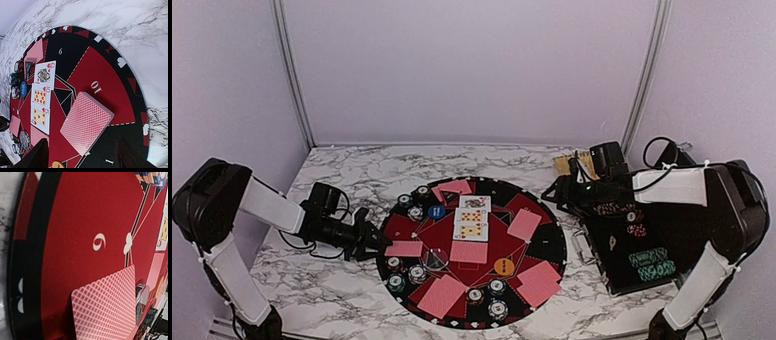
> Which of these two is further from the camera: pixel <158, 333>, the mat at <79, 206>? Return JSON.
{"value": "pixel <158, 333>"}
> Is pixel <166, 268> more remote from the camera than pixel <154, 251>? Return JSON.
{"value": true}
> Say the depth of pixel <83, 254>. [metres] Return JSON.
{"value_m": 0.086}
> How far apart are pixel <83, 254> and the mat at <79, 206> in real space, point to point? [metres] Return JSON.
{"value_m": 0.024}
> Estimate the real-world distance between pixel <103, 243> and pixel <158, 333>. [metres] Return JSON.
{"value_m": 0.653}
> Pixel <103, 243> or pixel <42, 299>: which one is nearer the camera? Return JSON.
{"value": "pixel <42, 299>"}
